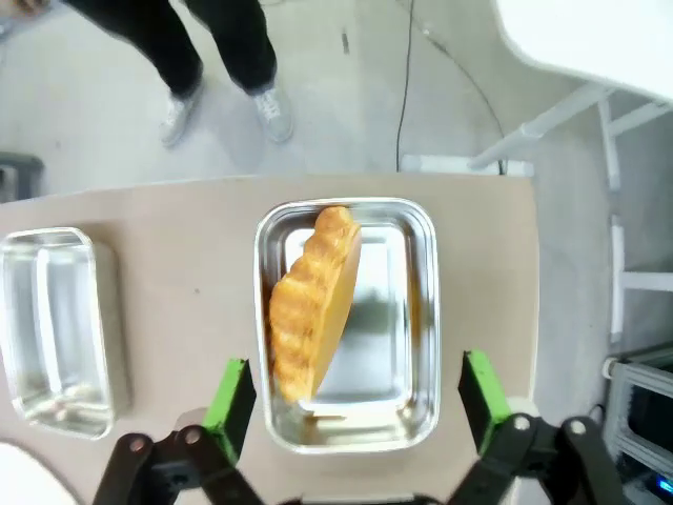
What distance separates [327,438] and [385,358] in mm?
83

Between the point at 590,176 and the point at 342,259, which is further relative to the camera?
the point at 590,176

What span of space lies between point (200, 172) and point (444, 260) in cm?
106.6

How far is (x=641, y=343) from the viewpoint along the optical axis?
1189mm

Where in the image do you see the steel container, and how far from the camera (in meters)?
(421,317), 0.285 meters

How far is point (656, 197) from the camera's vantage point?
1193 millimetres

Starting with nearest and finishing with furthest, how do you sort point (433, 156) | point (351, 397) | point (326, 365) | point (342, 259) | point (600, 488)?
1. point (600, 488)
2. point (342, 259)
3. point (326, 365)
4. point (351, 397)
5. point (433, 156)

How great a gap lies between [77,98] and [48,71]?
0.973 ft

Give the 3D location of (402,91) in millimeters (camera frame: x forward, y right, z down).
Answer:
(1186, 221, -574)

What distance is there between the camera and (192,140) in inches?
46.61

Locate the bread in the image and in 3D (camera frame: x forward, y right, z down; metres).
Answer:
(307,305), at (0.241, -0.019, 0.029)

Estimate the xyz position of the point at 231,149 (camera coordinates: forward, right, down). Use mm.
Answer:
(1183, -346, -364)

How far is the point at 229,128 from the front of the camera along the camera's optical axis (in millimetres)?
1184

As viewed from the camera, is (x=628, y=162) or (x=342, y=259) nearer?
(x=342, y=259)

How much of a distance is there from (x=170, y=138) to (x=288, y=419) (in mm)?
1112

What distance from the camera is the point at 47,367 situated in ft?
0.999

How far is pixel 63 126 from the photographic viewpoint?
3.903 ft

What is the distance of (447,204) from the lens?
12.32 inches

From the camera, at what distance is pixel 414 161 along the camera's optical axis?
1152mm
